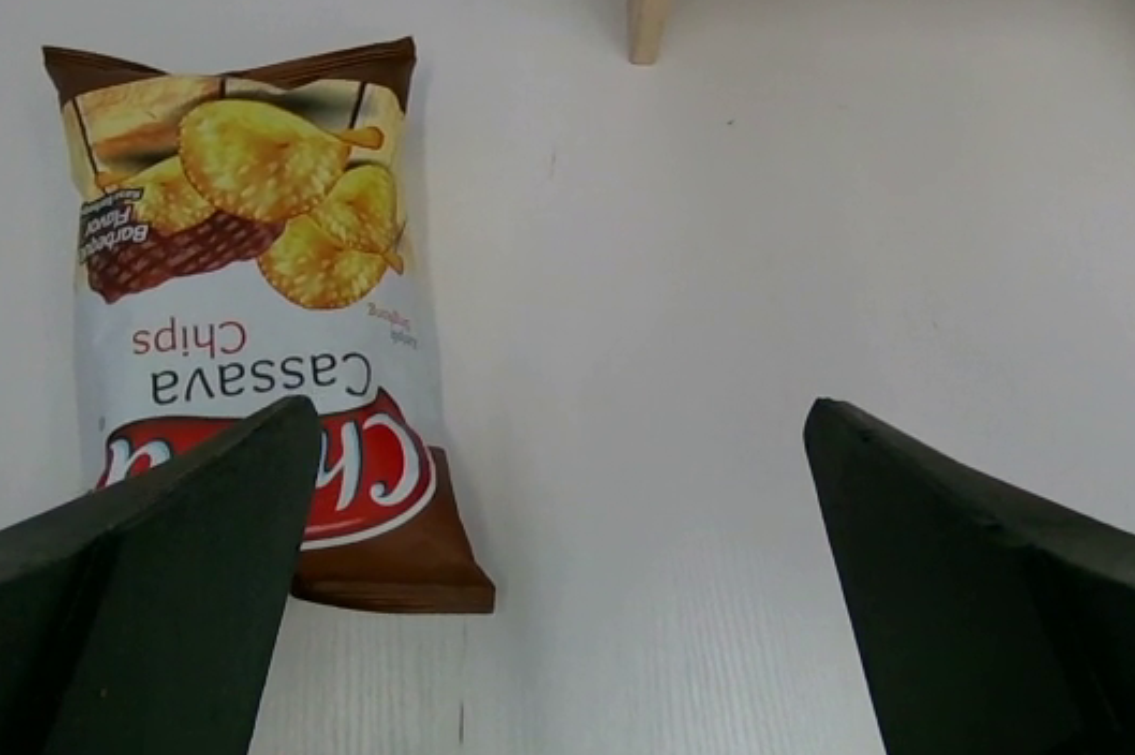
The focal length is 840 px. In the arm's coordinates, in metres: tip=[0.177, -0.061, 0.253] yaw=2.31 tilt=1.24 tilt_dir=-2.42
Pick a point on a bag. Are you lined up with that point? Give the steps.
Bag: at (245, 256)
Going straight down, the gripper lands at: (546, 561)
Error right in the image ≈ -0.127 m
Error up in the image ≈ 0.110 m
Image right, in the arm's axes = (cos(yaw), sin(yaw)) = (cos(2.31), sin(2.31)) = (-0.674, 0.739)
Image up, in the arm's axes = (-sin(yaw), cos(yaw)) = (-0.739, -0.674)
Move = error right × image right + error up × image up = -0.127 × (-0.674, 0.739) + 0.110 × (-0.739, -0.674) = (0.004, -0.168) m
Target = tip + move = (0.177, -0.061) + (0.004, -0.168) = (0.181, -0.229) m
Length of the move = √(0.004² + (-0.168)²) = 0.168 m
Lined up (within 0.02 m)? 0.168 ≥ 0.02, so no
